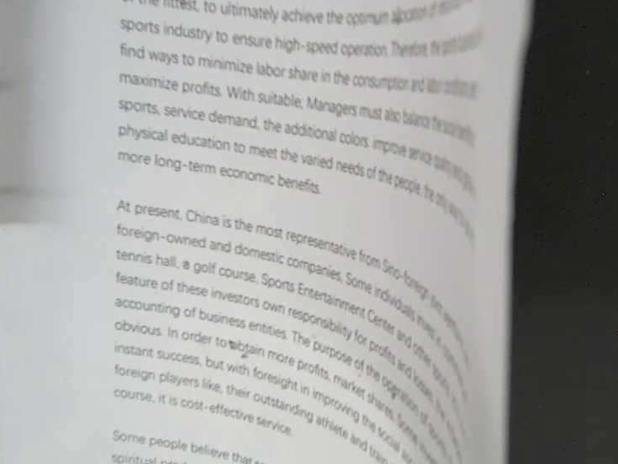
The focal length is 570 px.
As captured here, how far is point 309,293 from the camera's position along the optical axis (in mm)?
164

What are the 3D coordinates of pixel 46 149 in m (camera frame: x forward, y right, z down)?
(0.177, -0.066, -0.020)

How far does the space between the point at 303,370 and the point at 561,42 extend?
11.0 centimetres

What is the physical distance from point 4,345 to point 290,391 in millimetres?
81

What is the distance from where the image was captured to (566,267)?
14.8 centimetres

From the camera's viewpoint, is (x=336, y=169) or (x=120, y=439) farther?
(x=120, y=439)

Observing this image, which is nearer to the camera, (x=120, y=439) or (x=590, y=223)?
(x=590, y=223)

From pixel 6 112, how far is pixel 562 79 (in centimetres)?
14.7

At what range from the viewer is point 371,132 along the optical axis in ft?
0.505

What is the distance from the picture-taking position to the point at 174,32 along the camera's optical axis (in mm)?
165

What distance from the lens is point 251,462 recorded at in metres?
0.175

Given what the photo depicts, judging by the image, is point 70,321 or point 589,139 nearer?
point 589,139

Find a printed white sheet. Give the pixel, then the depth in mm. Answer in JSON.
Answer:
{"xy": [239, 181], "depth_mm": 165}

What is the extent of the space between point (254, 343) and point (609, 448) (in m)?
0.108

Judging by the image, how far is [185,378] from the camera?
177mm

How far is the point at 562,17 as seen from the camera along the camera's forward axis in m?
0.140

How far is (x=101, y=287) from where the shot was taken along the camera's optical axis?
7.07 inches

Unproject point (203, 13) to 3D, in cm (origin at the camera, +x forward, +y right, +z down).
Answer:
(16.2, -2.5, -5.3)
